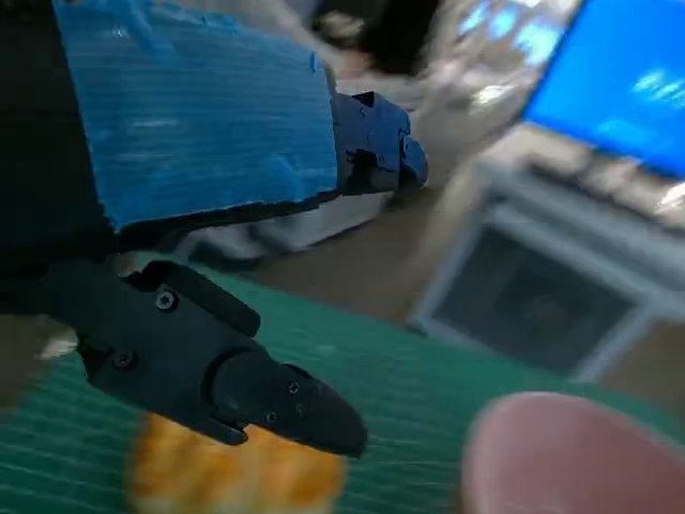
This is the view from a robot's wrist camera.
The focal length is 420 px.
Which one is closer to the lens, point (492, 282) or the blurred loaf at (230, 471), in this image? The blurred loaf at (230, 471)
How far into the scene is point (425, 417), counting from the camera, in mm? 349 mm
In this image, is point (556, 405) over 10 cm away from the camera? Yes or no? Yes
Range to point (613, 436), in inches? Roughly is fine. 11 in
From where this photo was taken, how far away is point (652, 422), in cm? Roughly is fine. 47 cm
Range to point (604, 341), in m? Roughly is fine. 1.09 m
